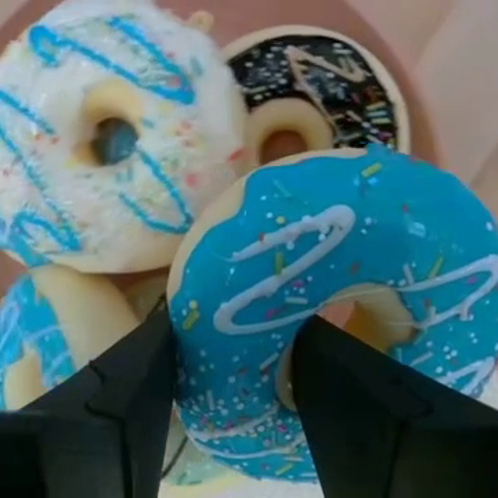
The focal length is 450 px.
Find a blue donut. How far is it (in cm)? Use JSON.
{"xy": [343, 222], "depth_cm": 7.8}
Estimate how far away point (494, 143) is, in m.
0.17
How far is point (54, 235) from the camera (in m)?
0.13
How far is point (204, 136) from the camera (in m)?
0.12
